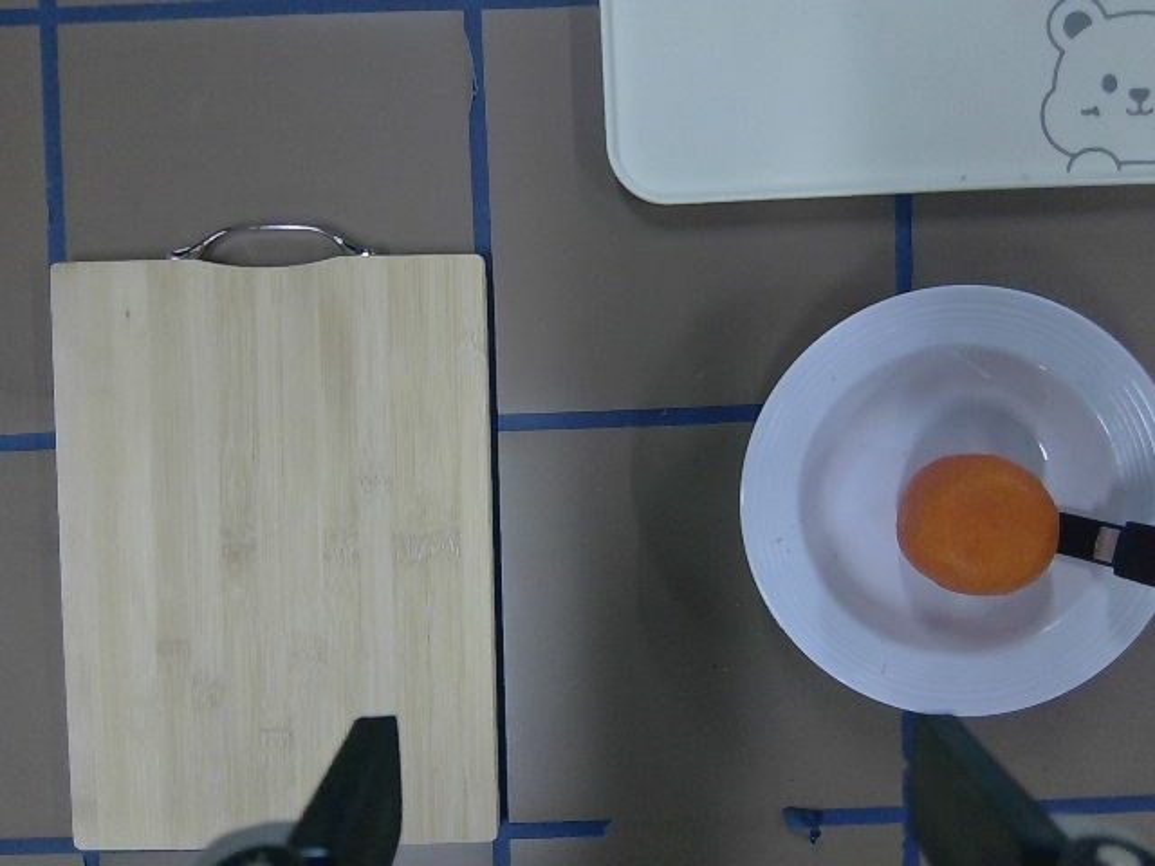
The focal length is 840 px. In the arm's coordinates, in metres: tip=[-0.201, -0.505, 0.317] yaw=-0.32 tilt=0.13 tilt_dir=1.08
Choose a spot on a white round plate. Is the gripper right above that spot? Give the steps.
White round plate: at (932, 374)
Spot straight below the gripper: (598, 541)
Offset right in the picture ≈ 0.187 m
Offset up in the picture ≈ 0.090 m
Picture right, in the arm's axes = (cos(yaw), sin(yaw)) = (cos(-0.32), sin(-0.32)) = (0.949, -0.315)
Picture up, in the arm's axes = (-sin(yaw), cos(yaw)) = (0.315, 0.949)
Move = offset right · picture right + offset up · picture up = 0.187 · (0.949, -0.315) + 0.090 · (0.315, 0.949) = (0.206, 0.027) m
Target = tip + move = (-0.201, -0.505) + (0.206, 0.027) = (0.005, -0.478) m
Length of the move = √(0.206² + 0.027²) = 0.208 m
Lined up (within 0.02 m)? 0.208 ≥ 0.02, so no
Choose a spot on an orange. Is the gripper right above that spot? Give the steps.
Orange: at (977, 515)
Spot straight below the gripper: (598, 541)
Offset right in the picture ≈ 0.186 m
Offset up in the picture ≈ 0.016 m
Picture right, in the arm's axes = (cos(yaw), sin(yaw)) = (cos(-0.32), sin(-0.32)) = (0.949, -0.315)
Picture up, in the arm's axes = (-sin(yaw), cos(yaw)) = (0.315, 0.949)
Move = offset right · picture right + offset up · picture up = 0.186 · (0.949, -0.315) + 0.016 · (0.315, 0.949) = (0.182, -0.043) m
Target = tip + move = (-0.201, -0.505) + (0.182, -0.043) = (-0.019, -0.548) m
Length of the move = √(0.182² + (-0.043)²) = 0.187 m
Lined up (within 0.02 m)? 0.187 ≥ 0.02, so no
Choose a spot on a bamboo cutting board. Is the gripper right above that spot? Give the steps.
Bamboo cutting board: at (275, 428)
Spot straight below the gripper: (598, 541)
Offset right in the picture ≈ -0.181 m
Offset up in the picture ≈ 0.070 m
Picture right, in the arm's axes = (cos(yaw), sin(yaw)) = (cos(-0.32), sin(-0.32)) = (0.949, -0.315)
Picture up, in the arm's axes = (-sin(yaw), cos(yaw)) = (0.315, 0.949)
Move = offset right · picture right + offset up · picture up = -0.181 · (0.949, -0.315) + 0.070 · (0.315, 0.949) = (-0.150, 0.123) m
Target = tip + move = (-0.201, -0.505) + (-0.150, 0.123) = (-0.351, -0.382) m
Length of the move = √((-0.150)² + 0.123²) = 0.194 m
Lined up (within 0.02 m)? 0.194 ≥ 0.02, so no
